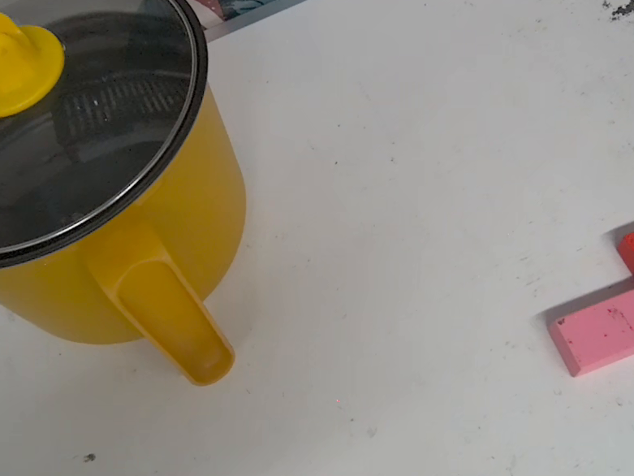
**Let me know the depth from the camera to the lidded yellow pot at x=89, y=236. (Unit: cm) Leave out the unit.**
22.6

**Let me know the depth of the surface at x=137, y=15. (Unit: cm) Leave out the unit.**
28.2

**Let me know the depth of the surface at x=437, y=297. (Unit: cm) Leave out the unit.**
32.1

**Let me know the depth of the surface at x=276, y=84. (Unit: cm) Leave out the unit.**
42.1

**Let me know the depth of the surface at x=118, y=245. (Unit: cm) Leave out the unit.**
22.5

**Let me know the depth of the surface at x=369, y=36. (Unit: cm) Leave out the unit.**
43.1

